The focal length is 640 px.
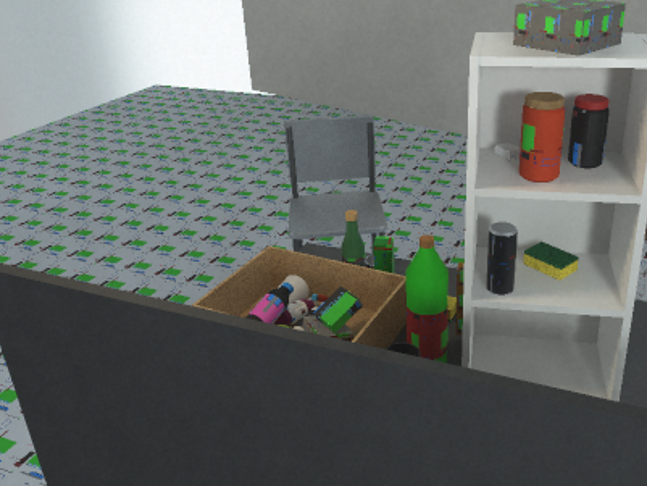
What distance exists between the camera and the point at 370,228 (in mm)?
2849

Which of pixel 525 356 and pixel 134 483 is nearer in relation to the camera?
pixel 134 483

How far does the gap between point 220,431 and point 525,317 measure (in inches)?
30.46

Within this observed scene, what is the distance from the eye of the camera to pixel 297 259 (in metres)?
1.68

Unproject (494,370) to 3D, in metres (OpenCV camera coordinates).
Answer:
(0.367, 0.273, 1.370)

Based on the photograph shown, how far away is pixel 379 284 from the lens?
62.03 inches

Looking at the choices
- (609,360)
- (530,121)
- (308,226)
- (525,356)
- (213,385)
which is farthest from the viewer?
(308,226)

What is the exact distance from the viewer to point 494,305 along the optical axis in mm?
1196

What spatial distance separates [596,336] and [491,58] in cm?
74.4

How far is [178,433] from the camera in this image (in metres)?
1.00

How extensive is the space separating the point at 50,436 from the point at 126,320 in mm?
367

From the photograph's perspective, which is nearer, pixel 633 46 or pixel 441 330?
pixel 633 46

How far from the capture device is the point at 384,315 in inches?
56.74

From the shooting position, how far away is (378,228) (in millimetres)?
2848

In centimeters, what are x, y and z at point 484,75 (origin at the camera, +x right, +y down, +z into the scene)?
(31.1, -32.3, 120.0)

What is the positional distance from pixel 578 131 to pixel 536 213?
0.785 feet

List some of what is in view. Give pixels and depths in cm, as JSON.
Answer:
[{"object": "jar", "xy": [588, 131], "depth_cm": 110.2}, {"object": "sponge", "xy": [550, 260], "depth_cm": 124.3}, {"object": "box", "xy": [568, 25], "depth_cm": 95.4}, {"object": "bottle", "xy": [428, 302], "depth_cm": 131.2}]

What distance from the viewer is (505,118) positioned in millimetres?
1229
